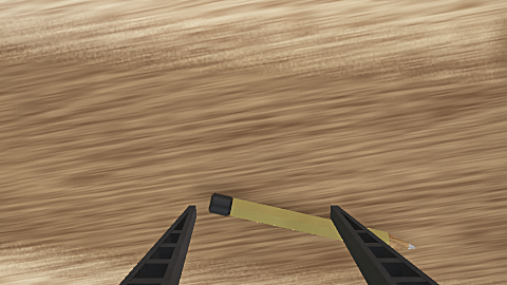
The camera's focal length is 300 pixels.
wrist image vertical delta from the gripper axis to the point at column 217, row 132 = up 0.029 m
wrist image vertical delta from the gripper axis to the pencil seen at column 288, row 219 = down 0.009 m
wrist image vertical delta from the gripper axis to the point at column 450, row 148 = up 0.022 m
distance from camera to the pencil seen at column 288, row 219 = 0.135 m
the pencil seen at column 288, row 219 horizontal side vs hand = right
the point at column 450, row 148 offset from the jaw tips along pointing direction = 0.016 m
